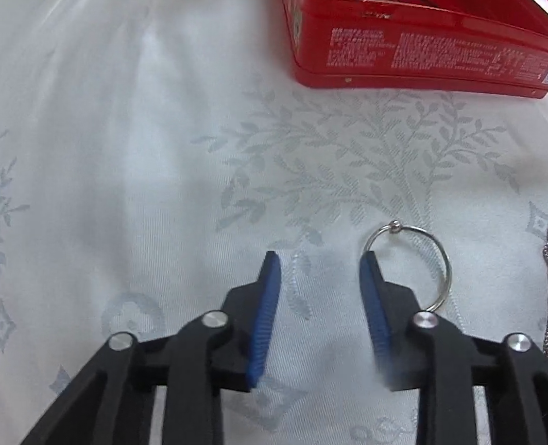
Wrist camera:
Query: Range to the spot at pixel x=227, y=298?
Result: About 98 millimeters from the camera.
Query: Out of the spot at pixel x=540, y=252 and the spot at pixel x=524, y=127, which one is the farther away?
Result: The spot at pixel x=524, y=127 is deeper.
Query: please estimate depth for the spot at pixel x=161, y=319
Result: About 135 millimeters from the camera.
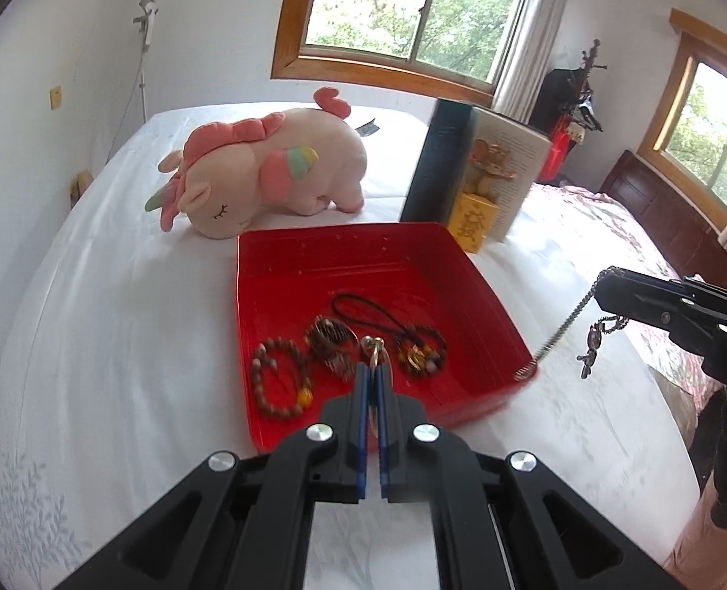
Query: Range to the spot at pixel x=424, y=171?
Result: About 368 millimeters from the camera.
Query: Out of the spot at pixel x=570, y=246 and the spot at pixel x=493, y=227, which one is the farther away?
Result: The spot at pixel x=570, y=246 is deeper.
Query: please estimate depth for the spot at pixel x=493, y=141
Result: About 407 millimeters from the camera.
